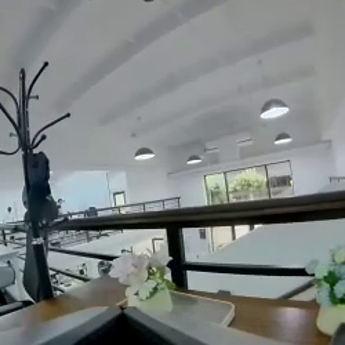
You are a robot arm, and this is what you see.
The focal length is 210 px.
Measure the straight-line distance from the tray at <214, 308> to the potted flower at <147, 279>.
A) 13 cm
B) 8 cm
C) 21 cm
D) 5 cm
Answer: C)
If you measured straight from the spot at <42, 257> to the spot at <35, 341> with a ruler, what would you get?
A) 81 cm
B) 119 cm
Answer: A)
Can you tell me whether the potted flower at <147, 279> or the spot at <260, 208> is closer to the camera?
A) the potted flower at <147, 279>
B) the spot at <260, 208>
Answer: A)
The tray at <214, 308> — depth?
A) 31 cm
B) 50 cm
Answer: B)
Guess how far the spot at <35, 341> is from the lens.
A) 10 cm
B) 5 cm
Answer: B)
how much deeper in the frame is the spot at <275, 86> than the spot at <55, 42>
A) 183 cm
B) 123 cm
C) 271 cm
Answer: A)
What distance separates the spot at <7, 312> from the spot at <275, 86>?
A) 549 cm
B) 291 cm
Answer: A)
